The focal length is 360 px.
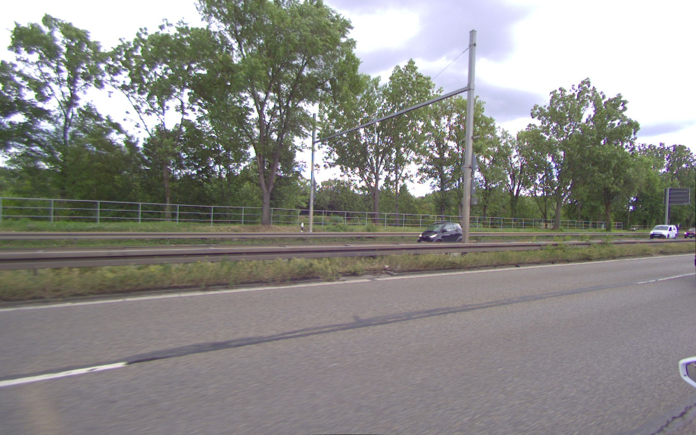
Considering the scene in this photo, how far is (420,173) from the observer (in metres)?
42.6

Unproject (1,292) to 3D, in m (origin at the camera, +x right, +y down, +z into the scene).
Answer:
(-5.96, 1.18, 6.10)

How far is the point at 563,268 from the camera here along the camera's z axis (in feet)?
38.1

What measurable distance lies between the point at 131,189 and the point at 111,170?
420 centimetres

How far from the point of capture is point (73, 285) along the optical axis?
21.7 ft

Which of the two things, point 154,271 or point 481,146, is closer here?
point 154,271

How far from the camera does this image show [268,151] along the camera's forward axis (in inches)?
1000

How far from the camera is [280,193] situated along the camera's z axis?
98.5ft

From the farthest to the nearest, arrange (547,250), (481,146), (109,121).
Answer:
1. (481,146)
2. (109,121)
3. (547,250)

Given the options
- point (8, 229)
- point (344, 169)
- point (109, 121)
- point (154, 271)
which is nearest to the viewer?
point (154, 271)

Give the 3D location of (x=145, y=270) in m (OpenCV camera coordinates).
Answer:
(-4.19, 0.99, 7.28)

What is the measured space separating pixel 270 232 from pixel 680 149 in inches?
3446

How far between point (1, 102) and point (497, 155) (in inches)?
1851

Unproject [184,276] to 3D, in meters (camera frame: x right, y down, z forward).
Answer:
(-3.56, 1.16, 7.63)

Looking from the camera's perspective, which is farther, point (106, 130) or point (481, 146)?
point (481, 146)

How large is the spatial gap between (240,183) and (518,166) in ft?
126

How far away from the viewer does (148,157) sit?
29926mm

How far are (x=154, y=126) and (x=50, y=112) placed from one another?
19.9ft

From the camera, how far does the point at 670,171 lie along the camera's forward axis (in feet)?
235

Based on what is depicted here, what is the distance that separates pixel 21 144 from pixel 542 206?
192 feet

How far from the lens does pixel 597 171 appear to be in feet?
119

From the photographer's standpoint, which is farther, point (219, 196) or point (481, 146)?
point (481, 146)

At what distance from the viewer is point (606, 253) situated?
16.8 meters
